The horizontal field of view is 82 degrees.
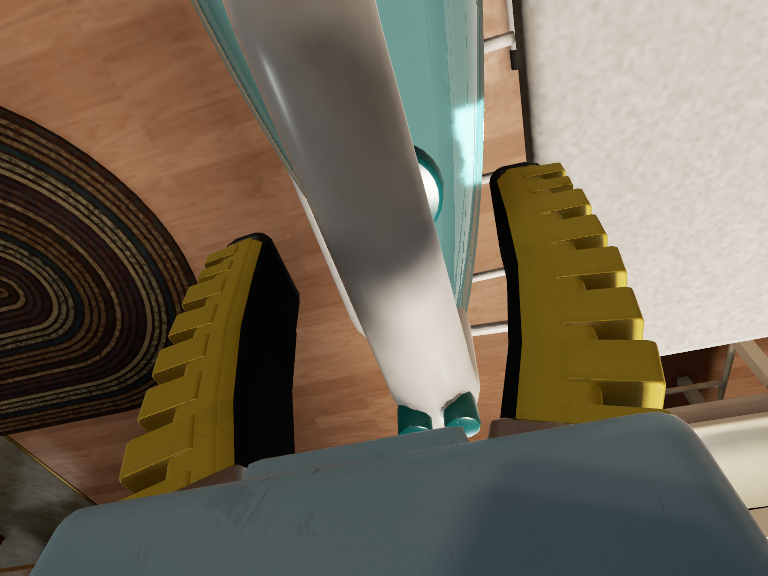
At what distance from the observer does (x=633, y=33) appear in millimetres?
190

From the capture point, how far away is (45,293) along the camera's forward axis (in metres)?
1.37

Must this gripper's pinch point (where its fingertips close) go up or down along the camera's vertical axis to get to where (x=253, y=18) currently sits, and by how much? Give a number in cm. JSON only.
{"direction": "up", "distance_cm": 3.5}

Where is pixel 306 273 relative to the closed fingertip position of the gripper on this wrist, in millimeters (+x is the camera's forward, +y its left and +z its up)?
(1193, 233, 31)

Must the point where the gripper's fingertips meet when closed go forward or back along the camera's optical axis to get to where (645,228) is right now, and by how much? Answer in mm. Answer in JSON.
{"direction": "forward", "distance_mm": 106}

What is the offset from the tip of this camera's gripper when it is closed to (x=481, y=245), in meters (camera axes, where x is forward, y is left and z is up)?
(1.135, -0.279, 0.109)

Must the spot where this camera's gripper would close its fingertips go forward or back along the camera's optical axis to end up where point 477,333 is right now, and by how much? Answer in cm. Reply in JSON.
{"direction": "forward", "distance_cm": 17.7}

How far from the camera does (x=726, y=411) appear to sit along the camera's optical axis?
1070 millimetres

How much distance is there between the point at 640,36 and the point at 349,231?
0.570 ft

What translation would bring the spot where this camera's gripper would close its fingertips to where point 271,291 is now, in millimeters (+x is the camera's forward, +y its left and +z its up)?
(-13, 33, -14)

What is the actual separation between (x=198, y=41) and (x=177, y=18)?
0.06 m

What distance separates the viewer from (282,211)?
3.972 feet

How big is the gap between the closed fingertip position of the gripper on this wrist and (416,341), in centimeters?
3.2

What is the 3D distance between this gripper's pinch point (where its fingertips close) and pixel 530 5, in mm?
130

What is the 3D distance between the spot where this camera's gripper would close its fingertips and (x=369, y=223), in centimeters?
3.7

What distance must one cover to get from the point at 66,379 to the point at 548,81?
1.90m

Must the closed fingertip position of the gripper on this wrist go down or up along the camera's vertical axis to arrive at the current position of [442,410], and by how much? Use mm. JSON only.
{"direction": "down", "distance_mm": 54}

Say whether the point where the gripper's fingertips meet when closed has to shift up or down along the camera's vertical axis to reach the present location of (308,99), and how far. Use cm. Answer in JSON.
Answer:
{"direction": "up", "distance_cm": 2.4}

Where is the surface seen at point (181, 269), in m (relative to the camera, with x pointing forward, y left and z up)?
(1.318, 0.600, 0.055)

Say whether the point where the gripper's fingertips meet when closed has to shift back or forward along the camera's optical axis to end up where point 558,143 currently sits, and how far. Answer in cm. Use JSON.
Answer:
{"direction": "forward", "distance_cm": 7.8}
